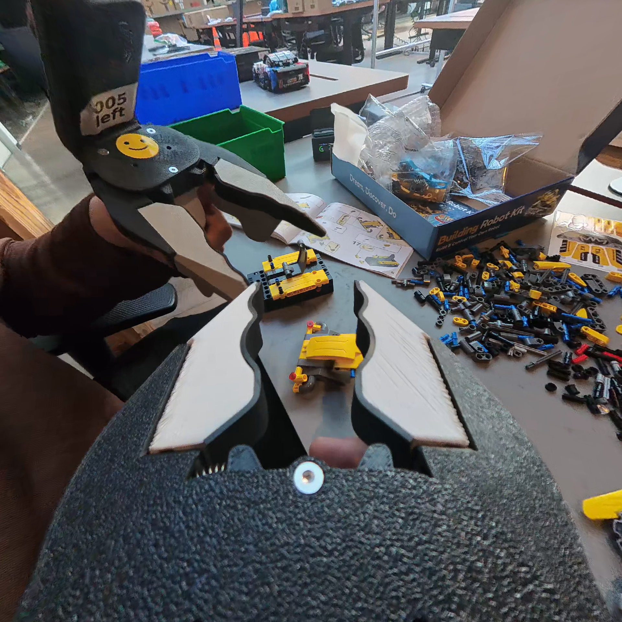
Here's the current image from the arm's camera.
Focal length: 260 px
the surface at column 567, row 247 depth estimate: 35.9 cm
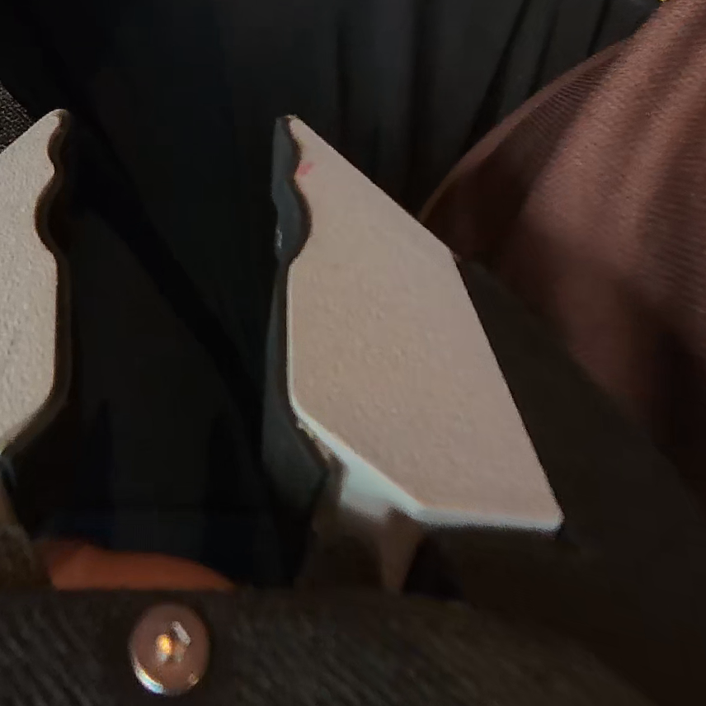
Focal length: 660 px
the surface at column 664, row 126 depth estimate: 14.3 cm
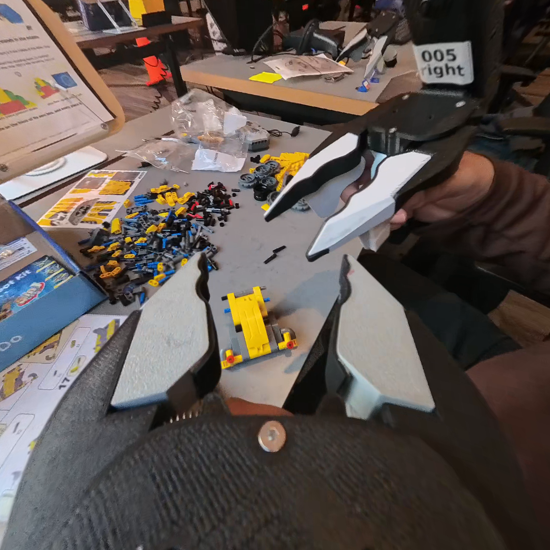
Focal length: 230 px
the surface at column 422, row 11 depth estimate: 13.8 cm
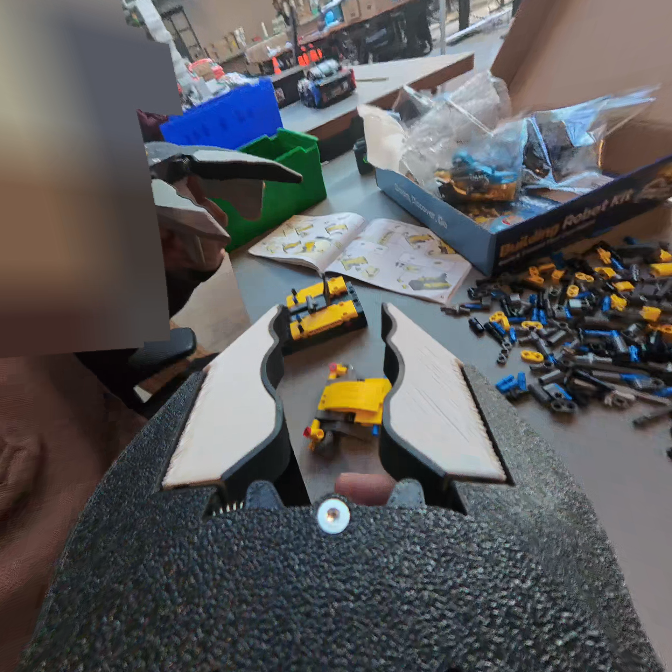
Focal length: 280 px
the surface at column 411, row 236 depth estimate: 39.4 cm
